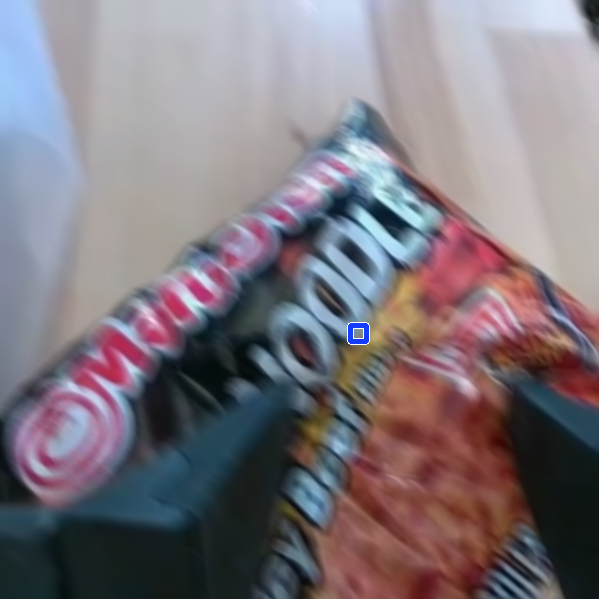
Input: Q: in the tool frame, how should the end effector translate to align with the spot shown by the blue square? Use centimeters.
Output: Move the gripper 0.8 cm left and 1.2 cm up.
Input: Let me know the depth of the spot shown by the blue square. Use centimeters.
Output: It's roughly 11.0 cm from the lens.
